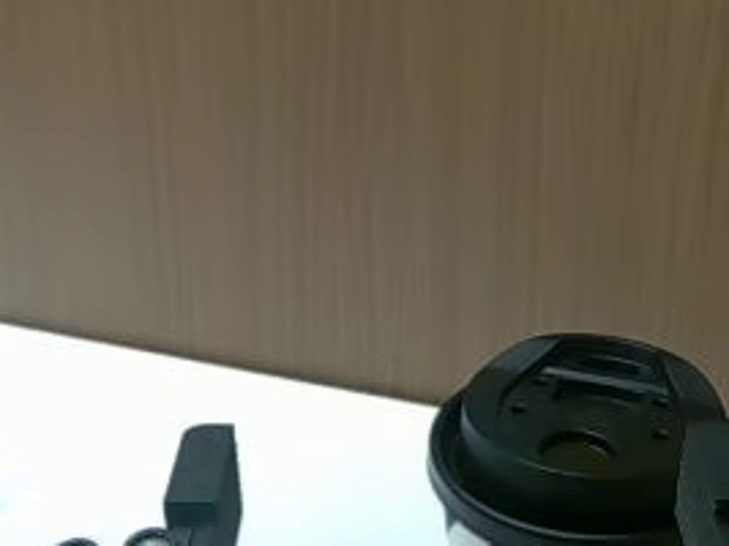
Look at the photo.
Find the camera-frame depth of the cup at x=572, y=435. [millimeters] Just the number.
286
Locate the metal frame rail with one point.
Not visible
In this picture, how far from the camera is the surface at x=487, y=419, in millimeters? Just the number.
293
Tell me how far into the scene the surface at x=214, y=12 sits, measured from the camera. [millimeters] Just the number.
459
